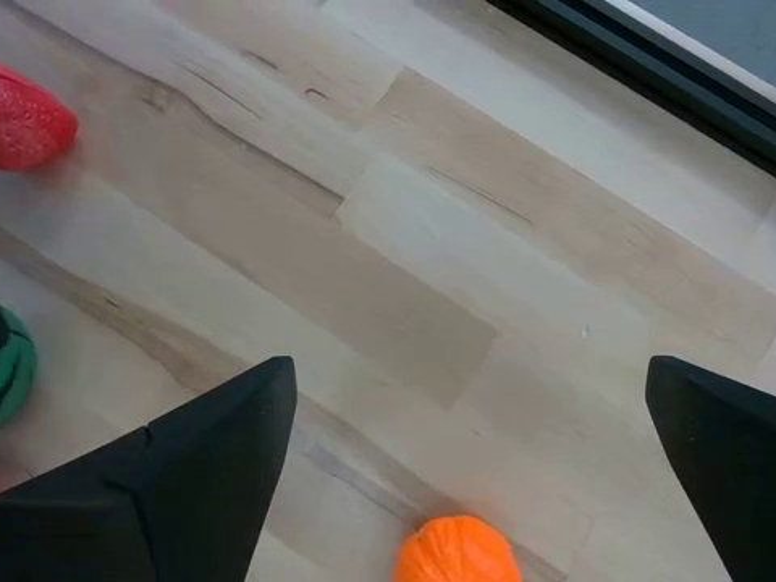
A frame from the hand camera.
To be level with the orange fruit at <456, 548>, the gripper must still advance 6 centimetres.
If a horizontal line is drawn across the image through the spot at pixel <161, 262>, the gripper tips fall below it.
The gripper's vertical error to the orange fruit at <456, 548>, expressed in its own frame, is 11 centimetres down.
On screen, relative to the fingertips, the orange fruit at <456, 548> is lower.
